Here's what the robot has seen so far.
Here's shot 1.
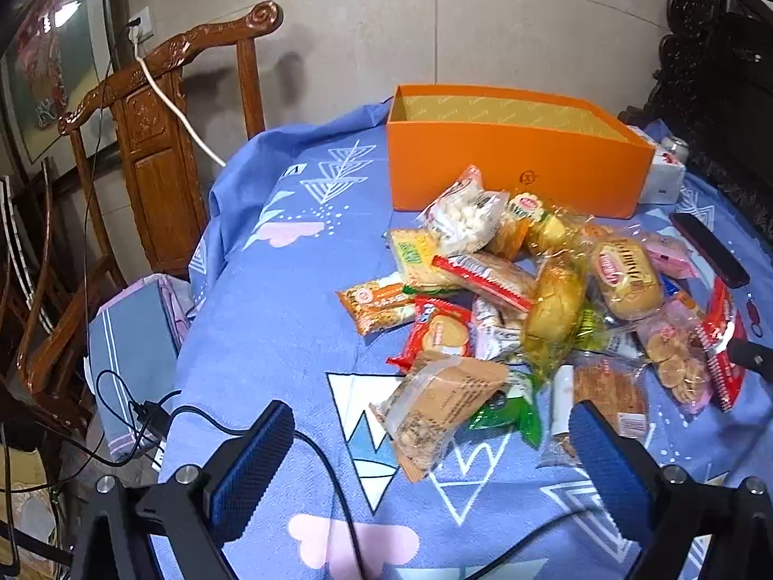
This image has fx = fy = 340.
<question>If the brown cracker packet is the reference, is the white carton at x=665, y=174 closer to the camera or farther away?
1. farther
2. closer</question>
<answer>1</answer>
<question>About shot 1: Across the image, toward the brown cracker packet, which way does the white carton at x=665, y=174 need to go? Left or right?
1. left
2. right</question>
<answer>1</answer>
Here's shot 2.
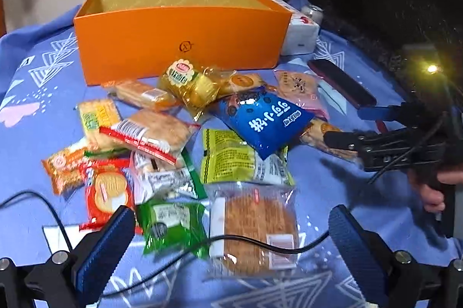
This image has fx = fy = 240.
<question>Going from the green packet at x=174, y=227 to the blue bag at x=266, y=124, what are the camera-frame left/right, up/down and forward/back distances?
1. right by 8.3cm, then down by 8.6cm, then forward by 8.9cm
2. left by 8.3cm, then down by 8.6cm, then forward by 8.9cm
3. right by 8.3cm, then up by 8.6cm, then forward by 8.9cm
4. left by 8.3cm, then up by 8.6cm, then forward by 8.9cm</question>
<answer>3</answer>
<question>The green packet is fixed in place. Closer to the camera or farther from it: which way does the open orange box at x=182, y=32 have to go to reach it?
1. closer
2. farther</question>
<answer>1</answer>
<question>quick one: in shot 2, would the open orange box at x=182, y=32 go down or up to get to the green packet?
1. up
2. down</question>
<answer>2</answer>
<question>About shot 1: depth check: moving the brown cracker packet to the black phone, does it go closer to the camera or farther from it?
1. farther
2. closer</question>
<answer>1</answer>
